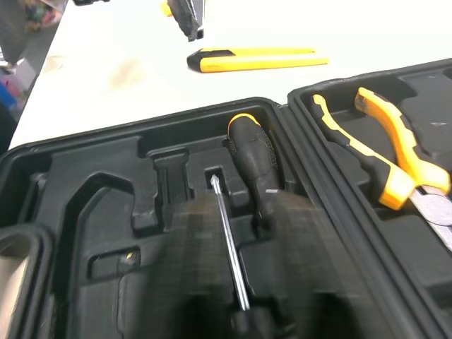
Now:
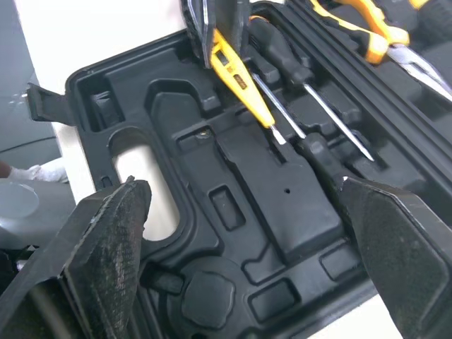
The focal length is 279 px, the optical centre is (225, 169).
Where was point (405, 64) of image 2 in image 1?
[438, 225]
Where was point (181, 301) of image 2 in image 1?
out of view
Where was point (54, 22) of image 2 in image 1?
[60, 85]
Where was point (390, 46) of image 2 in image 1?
[418, 189]
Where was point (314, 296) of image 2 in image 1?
out of view
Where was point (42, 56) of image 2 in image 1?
[28, 117]
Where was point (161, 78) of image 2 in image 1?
[105, 171]
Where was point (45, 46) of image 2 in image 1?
[37, 108]
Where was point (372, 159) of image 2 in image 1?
out of view
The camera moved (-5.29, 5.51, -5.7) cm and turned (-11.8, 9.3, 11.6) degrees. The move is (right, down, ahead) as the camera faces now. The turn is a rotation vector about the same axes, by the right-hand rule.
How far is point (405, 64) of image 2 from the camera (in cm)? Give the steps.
Same point in image 1: (438, 225)
Lens distortion: small
Without the rotation = (438, 225) rotated by (11.8, -9.3, -11.6) degrees = (374, 130)
Parallax in y = 130 − 64 = 66 px
Pixels from centre = 130 − 169 = -39 px
Depth = (focal length × move down − pixels from centre × move ahead) ÷ parallax = (279 × 5.51 − (-39) × (-5.7)) ÷ 66 = (1537.29 − 222.3) ÷ 66 = 1314.99 ÷ 66 = 19.9 cm
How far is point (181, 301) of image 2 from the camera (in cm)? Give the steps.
Same point in image 1: out of view, so can't triangulate
Depth by eye ≈ 14.5 cm
